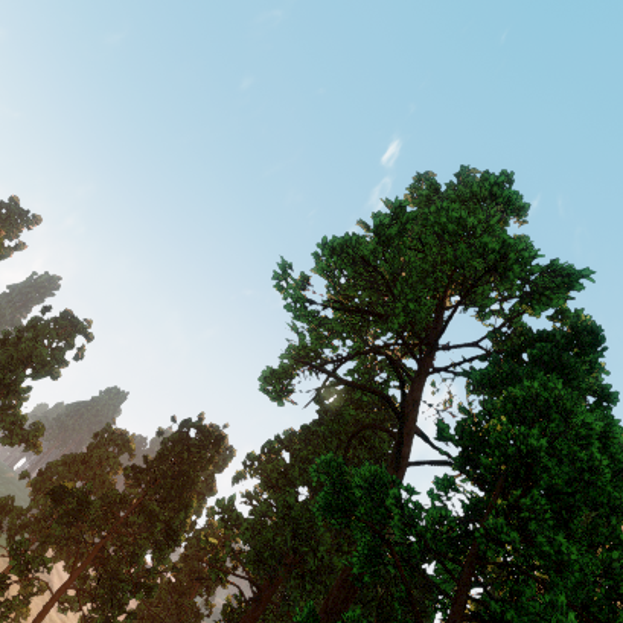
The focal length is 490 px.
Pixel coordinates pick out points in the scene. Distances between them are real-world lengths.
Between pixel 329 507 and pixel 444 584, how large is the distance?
761 cm

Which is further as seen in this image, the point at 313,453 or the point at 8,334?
the point at 8,334

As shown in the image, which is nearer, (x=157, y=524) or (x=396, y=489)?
(x=396, y=489)

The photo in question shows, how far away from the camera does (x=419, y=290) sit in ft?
84.8

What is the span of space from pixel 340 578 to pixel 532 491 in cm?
986

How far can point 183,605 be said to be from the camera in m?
43.5

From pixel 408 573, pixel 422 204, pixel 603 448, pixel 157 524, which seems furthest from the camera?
pixel 422 204

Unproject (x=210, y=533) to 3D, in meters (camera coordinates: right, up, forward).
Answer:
(-9.72, -21.49, 46.79)

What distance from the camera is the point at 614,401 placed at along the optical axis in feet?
70.9

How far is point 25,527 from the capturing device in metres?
36.5

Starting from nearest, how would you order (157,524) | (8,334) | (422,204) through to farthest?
(157,524), (422,204), (8,334)

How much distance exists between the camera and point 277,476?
1434 inches

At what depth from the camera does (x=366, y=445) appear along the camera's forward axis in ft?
115

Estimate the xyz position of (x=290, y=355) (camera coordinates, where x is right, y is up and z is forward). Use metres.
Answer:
(-1.35, -2.77, 30.33)

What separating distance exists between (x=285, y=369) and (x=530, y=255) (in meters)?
14.6

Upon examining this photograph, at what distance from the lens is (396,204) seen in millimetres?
25138

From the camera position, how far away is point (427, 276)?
91.8 feet

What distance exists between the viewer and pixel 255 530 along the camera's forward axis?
3385 cm

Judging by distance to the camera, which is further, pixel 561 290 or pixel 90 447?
pixel 90 447

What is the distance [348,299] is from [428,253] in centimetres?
865

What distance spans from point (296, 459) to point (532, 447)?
21543 mm

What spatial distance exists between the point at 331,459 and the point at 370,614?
16325 mm

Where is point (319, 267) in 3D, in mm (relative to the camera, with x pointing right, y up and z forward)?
(377, 2263, 25178)
